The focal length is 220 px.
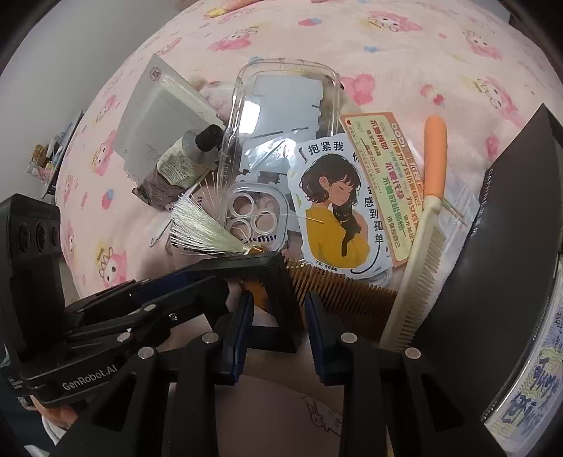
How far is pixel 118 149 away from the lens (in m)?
0.187

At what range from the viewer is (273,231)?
15.0 centimetres

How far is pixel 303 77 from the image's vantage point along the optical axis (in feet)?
0.431

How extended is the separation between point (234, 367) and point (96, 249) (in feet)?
0.985

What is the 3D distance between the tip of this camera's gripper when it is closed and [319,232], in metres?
0.048

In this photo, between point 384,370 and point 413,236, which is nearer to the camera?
point 384,370

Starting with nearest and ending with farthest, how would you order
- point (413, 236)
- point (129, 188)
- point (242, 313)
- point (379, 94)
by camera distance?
point (242, 313), point (413, 236), point (379, 94), point (129, 188)

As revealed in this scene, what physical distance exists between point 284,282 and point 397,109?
0.577ft

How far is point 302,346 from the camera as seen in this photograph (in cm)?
14.3

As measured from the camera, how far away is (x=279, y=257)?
0.124 meters

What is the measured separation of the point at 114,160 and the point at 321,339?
0.353m

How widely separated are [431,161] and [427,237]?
61 millimetres

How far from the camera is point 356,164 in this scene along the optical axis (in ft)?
0.413

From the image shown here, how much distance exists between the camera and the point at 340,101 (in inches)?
5.15

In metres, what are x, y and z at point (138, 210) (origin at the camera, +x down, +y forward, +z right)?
(-0.035, 0.216, -0.165)

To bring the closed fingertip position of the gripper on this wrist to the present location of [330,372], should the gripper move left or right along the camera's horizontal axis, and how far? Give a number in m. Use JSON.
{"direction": "right", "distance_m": 0.018}

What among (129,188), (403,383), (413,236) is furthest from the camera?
(129,188)

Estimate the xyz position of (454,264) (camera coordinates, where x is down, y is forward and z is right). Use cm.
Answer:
(1.9, 13.0, 14.0)

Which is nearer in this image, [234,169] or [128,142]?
[234,169]

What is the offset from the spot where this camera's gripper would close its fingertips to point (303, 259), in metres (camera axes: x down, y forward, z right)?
(-0.024, 0.008, 0.015)

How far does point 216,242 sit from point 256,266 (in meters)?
0.042

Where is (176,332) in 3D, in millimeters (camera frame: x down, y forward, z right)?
(87, 176, -96)

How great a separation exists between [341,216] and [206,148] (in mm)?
101

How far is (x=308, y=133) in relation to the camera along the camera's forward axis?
0.132 meters

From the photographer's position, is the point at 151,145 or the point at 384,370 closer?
the point at 384,370

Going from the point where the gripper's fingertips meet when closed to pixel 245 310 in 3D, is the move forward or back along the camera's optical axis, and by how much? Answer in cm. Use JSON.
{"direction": "back", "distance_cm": 3.1}

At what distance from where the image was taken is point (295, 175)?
0.131 m
